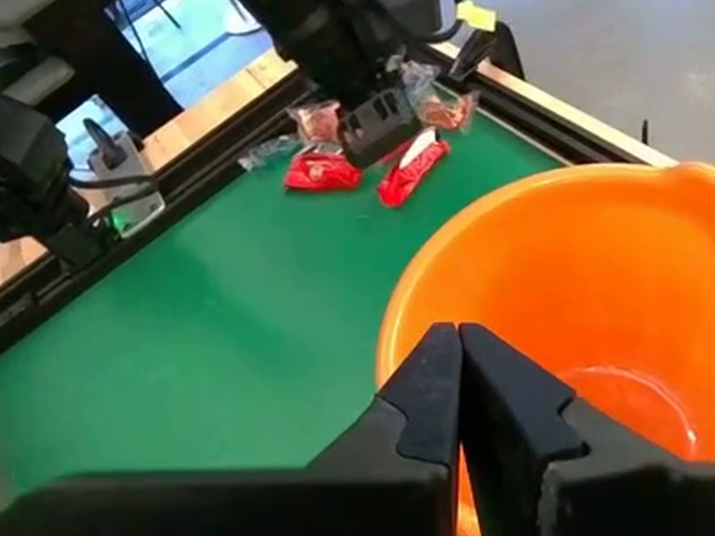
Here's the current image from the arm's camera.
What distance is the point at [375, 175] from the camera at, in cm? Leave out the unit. 51.0
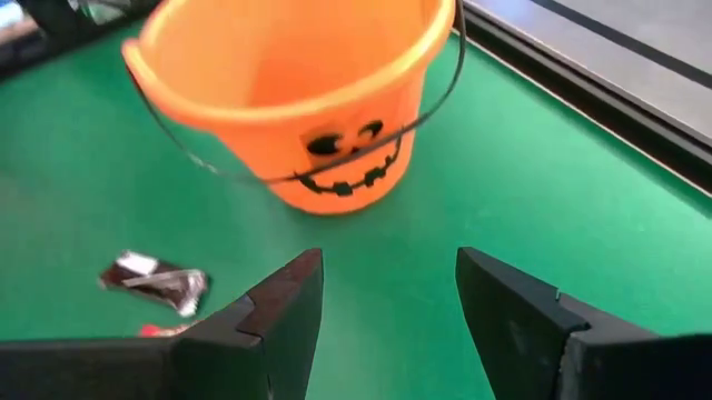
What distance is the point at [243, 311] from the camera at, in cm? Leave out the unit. 6.7
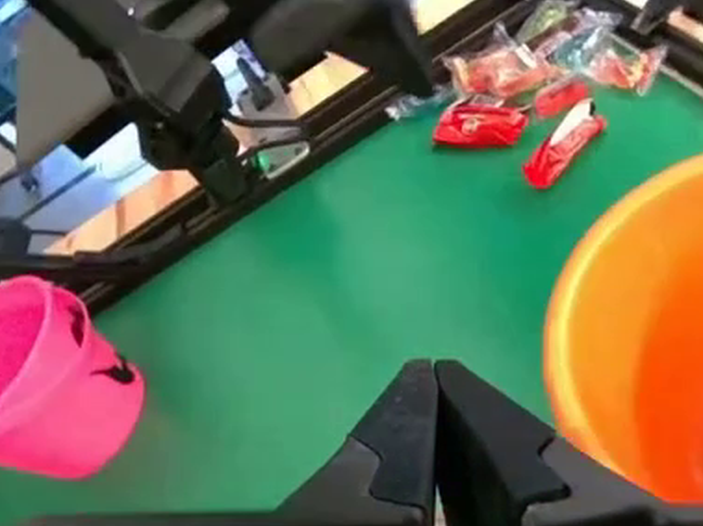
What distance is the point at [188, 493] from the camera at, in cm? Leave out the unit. 43.8
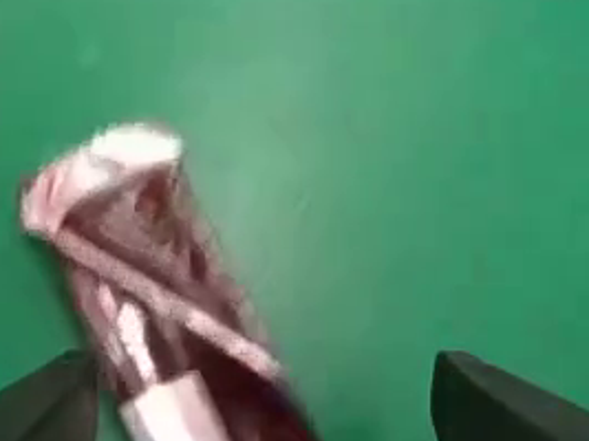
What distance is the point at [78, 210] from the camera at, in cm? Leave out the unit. 11.8
